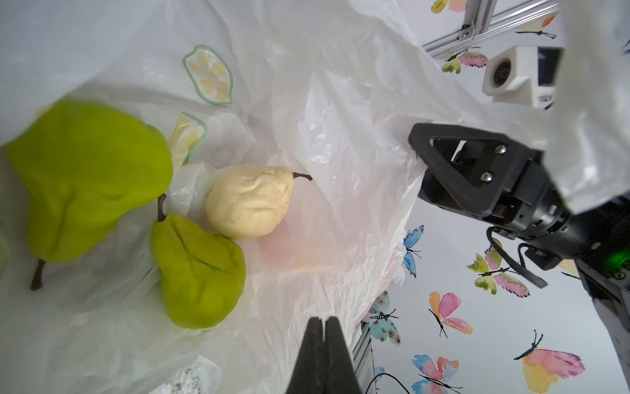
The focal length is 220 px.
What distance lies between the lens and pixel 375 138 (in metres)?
0.16

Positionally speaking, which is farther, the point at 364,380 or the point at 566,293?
the point at 364,380

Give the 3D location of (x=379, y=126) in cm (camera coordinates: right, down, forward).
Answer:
(4.4, -5.0, 15.7)

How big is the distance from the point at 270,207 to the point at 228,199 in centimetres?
3.4

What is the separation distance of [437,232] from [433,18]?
1.710 ft

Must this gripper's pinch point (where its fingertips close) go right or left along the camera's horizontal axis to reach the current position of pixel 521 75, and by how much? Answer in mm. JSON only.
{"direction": "right", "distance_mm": 150}

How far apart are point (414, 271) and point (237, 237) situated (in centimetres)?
60.5

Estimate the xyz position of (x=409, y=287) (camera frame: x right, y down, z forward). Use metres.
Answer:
(0.269, 0.241, 0.653)

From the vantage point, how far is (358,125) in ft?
0.52

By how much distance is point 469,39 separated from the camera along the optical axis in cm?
59.6

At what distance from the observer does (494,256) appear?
564 millimetres

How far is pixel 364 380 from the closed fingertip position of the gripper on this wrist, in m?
0.68

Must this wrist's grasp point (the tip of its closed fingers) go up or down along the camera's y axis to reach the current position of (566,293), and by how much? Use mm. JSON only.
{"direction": "down", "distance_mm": 146}

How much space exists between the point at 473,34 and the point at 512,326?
704 mm

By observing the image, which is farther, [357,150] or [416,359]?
[416,359]

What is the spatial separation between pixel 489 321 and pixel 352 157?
2.146 ft

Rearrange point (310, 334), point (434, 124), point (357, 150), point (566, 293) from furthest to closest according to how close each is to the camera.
point (566, 293)
point (357, 150)
point (434, 124)
point (310, 334)

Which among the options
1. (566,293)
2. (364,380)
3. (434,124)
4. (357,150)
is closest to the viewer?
(434,124)

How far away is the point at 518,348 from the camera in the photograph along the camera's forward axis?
53.5 cm

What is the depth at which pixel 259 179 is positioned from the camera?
0.18 meters

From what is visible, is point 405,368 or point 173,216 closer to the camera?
point 173,216

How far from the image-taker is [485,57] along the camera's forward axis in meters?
0.60

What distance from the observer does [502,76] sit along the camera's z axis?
178mm

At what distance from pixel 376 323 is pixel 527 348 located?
1.181 ft

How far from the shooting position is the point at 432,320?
622 millimetres

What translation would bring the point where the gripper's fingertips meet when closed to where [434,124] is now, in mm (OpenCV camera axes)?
(75, -96, 47)

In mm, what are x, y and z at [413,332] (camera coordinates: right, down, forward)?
(280, 359, 644)
